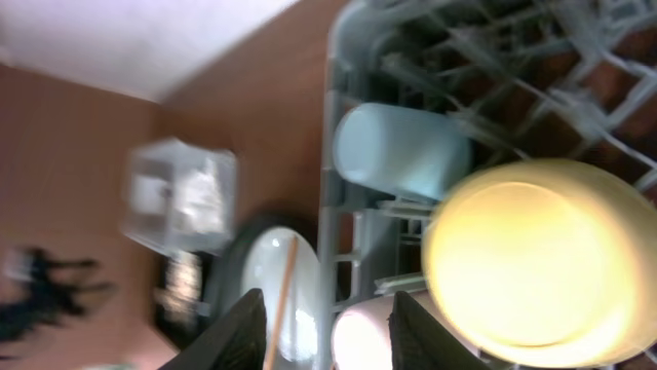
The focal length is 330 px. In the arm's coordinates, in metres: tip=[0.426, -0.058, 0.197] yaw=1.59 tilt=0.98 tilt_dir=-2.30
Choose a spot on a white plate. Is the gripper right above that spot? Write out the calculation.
White plate: pixel (263, 271)
Spot straight below the gripper: (485, 279)
Offset right in the picture ≈ -0.364 m
Offset up in the picture ≈ -0.026 m (measured in the arm's xy plane; from this camera angle, the point appears above the landing spot)
Picture right, in the arm's axes = (cos(yaw), sin(yaw)) = (cos(1.59), sin(1.59)) = (-0.019, 1.000)
Picture up, in the arm's axes = (-sin(yaw), cos(yaw)) = (-1.000, -0.019)
Move = offset right * picture right + offset up * picture up = -0.364 * (-0.019, 1.000) + (-0.026) * (-1.000, -0.019) = (0.033, -0.364) m
Goal = tip + move = (0.426, -0.058) + (0.033, -0.364) = (0.459, -0.422) m
Distance to move = sqrt(0.033^2 + (-0.364)^2) = 0.365 m
Lined up (within 0.02 m)? 0.365 >= 0.02, so no
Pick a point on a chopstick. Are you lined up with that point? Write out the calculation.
Chopstick: pixel (274, 339)
Spot straight below the gripper: (485, 279)
Offset right in the picture ≈ -0.328 m
Offset up in the picture ≈ -0.113 m
Picture right, in the arm's axes = (cos(yaw), sin(yaw)) = (cos(1.59), sin(1.59)) = (-0.019, 1.000)
Picture up, in the arm's axes = (-sin(yaw), cos(yaw)) = (-1.000, -0.019)
Move = offset right * picture right + offset up * picture up = -0.328 * (-0.019, 1.000) + (-0.113) * (-1.000, -0.019) = (0.119, -0.326) m
Goal = tip + move = (0.426, -0.058) + (0.119, -0.326) = (0.545, -0.384) m
Distance to move = sqrt(0.119^2 + (-0.326)^2) = 0.347 m
Lined up (within 0.02 m)? 0.347 >= 0.02, so no
